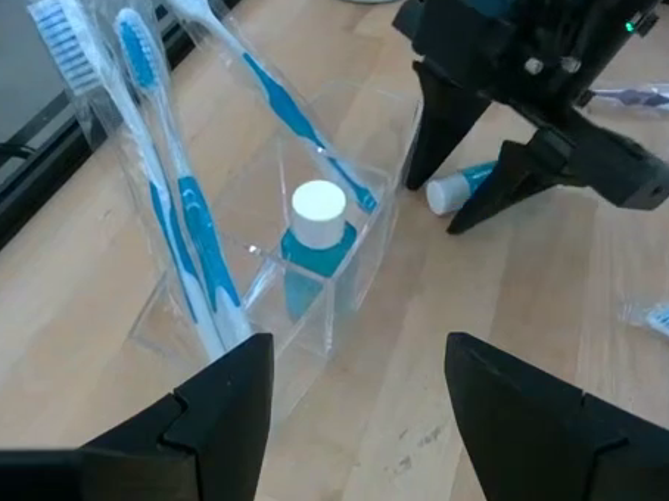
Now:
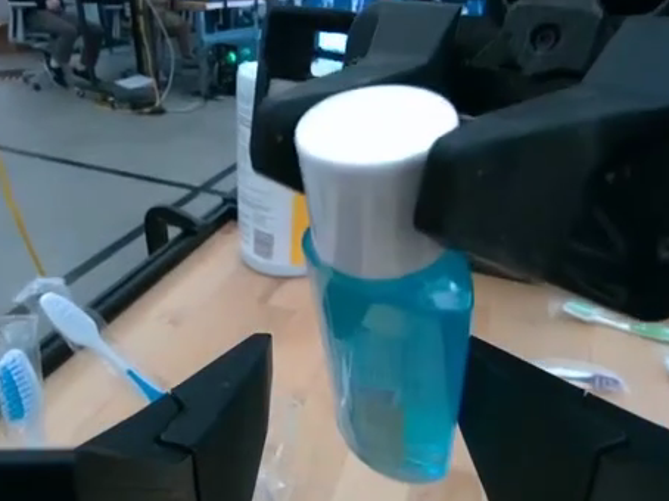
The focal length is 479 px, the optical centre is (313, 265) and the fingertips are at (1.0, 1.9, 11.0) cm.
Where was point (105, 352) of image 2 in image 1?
[219, 31]
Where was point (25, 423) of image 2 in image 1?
[158, 90]
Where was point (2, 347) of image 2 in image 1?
[118, 2]
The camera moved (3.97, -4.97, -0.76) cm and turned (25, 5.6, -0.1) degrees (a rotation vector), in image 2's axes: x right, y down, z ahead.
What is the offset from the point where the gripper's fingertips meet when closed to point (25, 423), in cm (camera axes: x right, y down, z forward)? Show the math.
Match in image 1: (158, 90)
Lens distortion: small
With the camera's turn undone = (158, 90) rotated by (-25, -5.6, 0.1) degrees = (115, 304)
Shift in y = 304 - 423 = -119 px
Pixels from centre = 304 - 265 = 39 px
Depth = (focal length * move down - pixels from centre * move ahead) / shift = (479 * (-4.97) - 39 * (-0.76)) / (-119) = (-2380.63 - (-29.64)) / (-119) = -2350.99 / (-119) = 19.8 cm
Right of the camera: about -12.1 cm
Down from the camera: about 6.6 cm
From the fingertips = (right, down, depth) - fingertips = (-12.1, 6.6, 19.8) - (1.0, 1.9, 11.0) = (-13.1, 4.7, 8.8) cm
Would closing now pinch that exact spot? no
